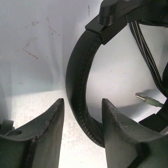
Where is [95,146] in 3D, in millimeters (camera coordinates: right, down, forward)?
(14, 78, 207)

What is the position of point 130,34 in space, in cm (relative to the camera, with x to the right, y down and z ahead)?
(5.1, -5.4, 17.9)

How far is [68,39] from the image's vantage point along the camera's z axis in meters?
0.152

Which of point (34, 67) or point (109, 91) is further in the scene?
point (109, 91)

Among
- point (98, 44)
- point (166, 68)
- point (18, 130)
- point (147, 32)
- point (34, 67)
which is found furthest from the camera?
point (166, 68)

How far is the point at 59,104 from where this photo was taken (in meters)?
0.123

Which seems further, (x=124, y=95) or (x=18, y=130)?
(x=124, y=95)

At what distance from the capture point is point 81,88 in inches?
5.10

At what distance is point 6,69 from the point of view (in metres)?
0.137

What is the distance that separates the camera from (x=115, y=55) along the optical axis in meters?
0.179

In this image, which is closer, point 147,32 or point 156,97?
point 147,32

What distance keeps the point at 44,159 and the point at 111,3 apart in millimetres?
96

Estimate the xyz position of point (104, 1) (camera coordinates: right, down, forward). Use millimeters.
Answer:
(13, -55, 107)

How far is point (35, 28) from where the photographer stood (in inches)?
5.39

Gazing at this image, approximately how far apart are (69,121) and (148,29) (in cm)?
13.9

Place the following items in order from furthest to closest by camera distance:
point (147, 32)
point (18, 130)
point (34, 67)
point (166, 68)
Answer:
point (166, 68)
point (147, 32)
point (34, 67)
point (18, 130)

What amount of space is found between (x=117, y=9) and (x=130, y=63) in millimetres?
95

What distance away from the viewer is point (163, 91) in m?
0.215

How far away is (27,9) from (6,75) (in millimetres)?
57

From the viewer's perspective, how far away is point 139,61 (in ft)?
0.644

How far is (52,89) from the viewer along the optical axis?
160mm

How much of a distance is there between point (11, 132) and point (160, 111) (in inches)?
7.38

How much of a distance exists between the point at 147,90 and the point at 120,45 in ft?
0.257
